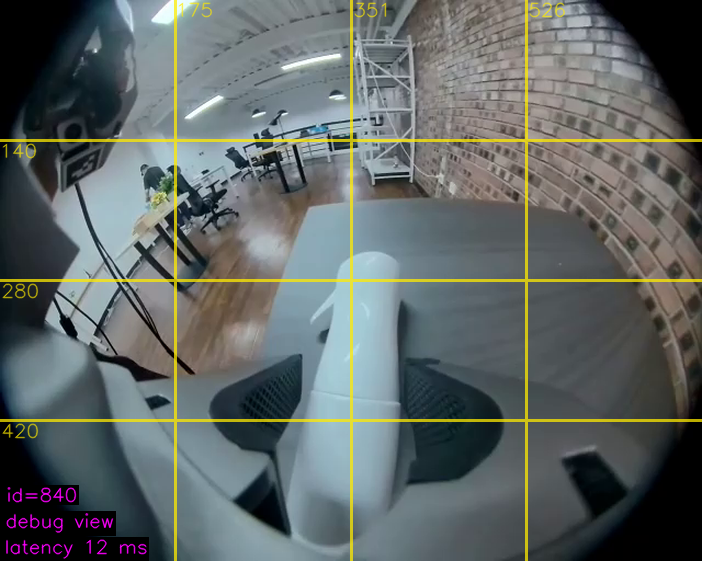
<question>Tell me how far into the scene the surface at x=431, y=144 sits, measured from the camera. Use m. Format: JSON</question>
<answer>{"answer_m": 1.33}</answer>
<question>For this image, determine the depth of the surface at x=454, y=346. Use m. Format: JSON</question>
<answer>{"answer_m": 0.12}</answer>
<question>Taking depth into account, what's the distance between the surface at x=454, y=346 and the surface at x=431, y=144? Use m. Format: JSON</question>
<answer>{"answer_m": 1.99}</answer>
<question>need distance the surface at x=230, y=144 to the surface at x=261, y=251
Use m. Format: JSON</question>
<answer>{"answer_m": 4.71}</answer>
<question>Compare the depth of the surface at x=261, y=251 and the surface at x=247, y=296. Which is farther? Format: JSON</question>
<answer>{"answer": "surface at x=261, y=251"}</answer>
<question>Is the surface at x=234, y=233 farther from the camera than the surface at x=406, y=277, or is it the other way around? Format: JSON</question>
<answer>{"answer": "surface at x=234, y=233"}</answer>
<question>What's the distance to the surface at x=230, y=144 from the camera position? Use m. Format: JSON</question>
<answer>{"answer_m": 3.30}</answer>
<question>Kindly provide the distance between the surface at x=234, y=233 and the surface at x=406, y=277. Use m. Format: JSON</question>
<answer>{"answer_m": 2.31}</answer>
